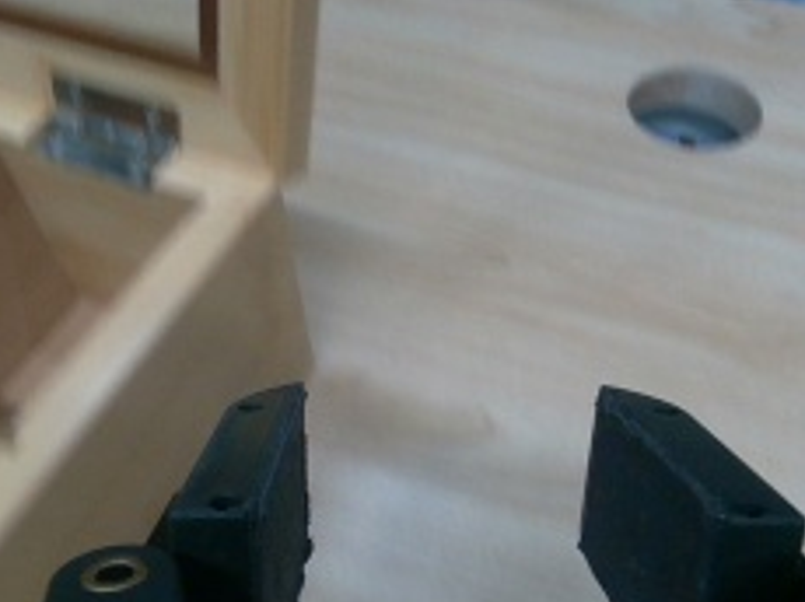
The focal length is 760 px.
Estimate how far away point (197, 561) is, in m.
0.075
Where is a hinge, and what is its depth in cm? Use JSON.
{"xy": [110, 134], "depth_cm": 18.0}
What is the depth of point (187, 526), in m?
0.074
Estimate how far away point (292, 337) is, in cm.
20.7
